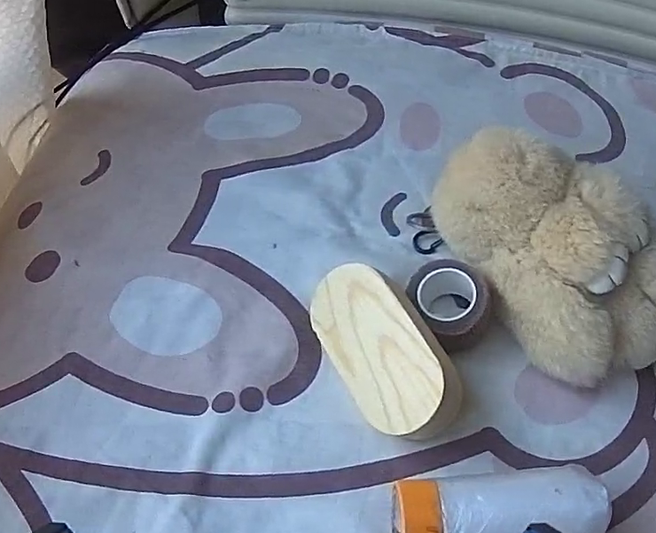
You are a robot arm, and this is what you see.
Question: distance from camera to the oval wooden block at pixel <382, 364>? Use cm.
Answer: 29.6 cm

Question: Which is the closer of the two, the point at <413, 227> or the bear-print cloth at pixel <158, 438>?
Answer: The bear-print cloth at pixel <158, 438>

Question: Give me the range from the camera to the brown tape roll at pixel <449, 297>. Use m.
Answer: 0.335 m

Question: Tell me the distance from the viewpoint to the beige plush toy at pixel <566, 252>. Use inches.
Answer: 11.9 in

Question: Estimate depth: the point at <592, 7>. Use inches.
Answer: 18.9 in

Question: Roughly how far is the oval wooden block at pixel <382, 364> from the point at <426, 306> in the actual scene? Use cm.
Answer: 4.9 cm

